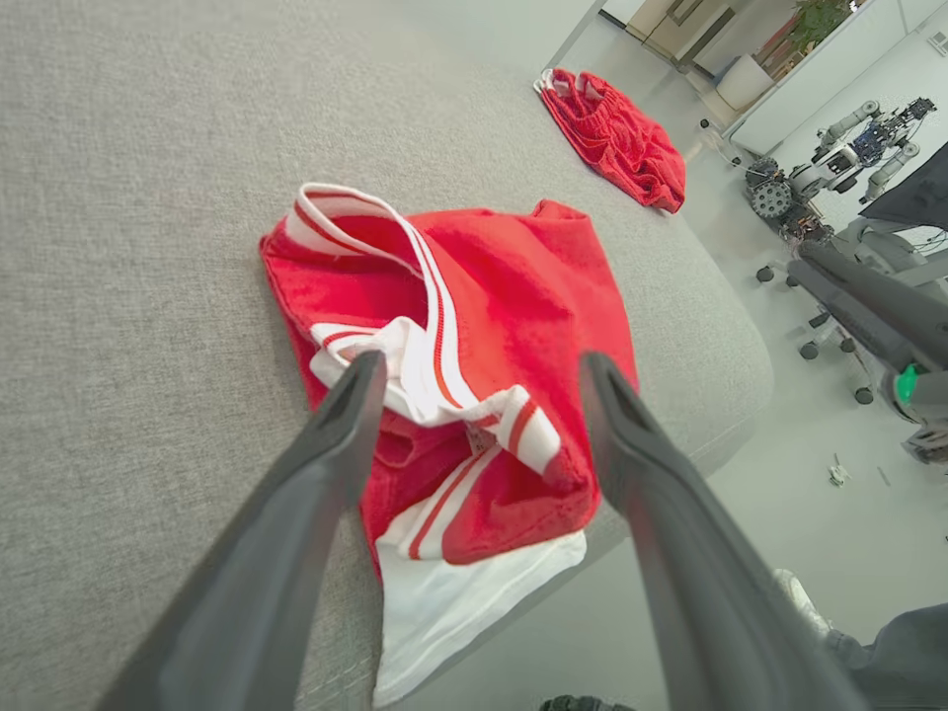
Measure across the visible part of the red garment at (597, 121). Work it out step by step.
Real span ~ 19.5 cm
Endpoints: (544, 75), (684, 197)
Span in the image = sqrt((684 - 544)**2 + (197 - 75)**2) = 186 px
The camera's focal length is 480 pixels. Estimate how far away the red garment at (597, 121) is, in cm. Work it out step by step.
Distance = focal length * real span / span in the image = 480 * 19.5 / 186 = 50.3 cm
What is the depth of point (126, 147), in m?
0.175
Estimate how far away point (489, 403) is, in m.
0.136
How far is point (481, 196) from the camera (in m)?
0.300
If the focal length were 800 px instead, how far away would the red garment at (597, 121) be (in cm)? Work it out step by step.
Distance = focal length * real span / span in the image = 800 * 19.5 / 186 = 83.9 cm
